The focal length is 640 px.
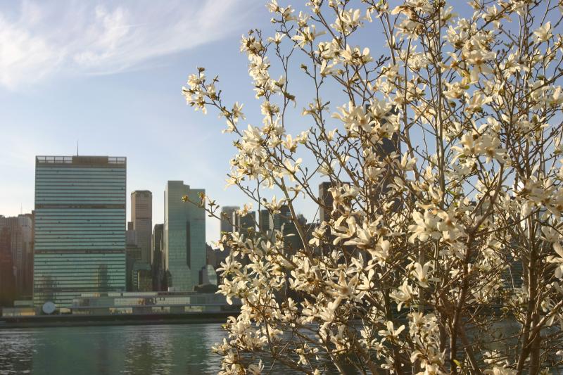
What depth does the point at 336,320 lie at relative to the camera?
3.22 meters

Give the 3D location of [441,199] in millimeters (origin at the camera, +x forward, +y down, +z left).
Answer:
(2857, 53, -710)

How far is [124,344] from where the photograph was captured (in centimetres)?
5881

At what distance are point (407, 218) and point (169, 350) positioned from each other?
156 ft

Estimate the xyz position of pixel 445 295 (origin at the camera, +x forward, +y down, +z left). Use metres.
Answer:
(3.15, 0.53, -0.80)

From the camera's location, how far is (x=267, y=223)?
652cm

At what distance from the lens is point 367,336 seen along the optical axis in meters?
4.27

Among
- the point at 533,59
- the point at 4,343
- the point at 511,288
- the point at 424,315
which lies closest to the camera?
the point at 424,315

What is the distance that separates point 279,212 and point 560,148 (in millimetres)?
1802

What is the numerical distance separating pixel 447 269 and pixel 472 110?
0.78 meters

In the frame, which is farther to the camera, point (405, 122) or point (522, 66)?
point (405, 122)

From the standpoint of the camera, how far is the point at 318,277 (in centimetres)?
333

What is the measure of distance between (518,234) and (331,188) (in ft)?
4.23

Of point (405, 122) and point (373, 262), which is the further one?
point (405, 122)

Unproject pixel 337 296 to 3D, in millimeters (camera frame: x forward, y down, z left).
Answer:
(2936, 497, -255)

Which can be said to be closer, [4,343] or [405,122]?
[405,122]

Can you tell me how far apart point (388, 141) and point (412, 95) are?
1693 mm

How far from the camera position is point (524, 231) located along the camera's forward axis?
395 cm

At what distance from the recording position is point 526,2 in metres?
3.67

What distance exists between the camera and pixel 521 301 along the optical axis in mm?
4793

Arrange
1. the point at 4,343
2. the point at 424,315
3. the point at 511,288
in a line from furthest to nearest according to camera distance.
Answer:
the point at 4,343 → the point at 511,288 → the point at 424,315

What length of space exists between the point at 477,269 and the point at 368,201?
73cm

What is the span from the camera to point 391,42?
12.6 feet
